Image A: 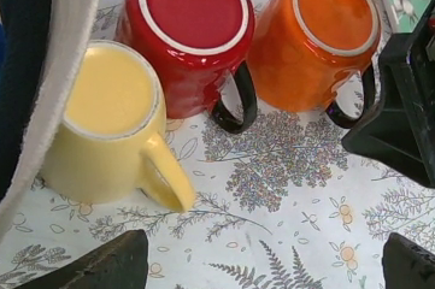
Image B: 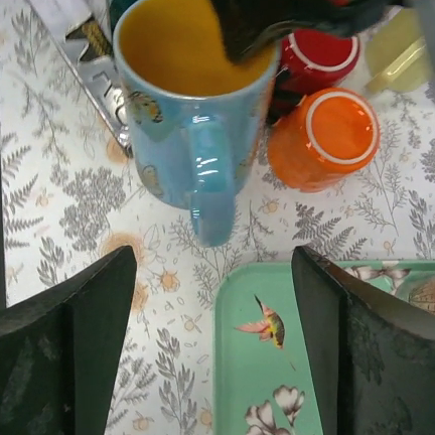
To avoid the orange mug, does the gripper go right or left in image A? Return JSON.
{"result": "left"}

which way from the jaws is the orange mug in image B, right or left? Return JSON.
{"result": "right"}

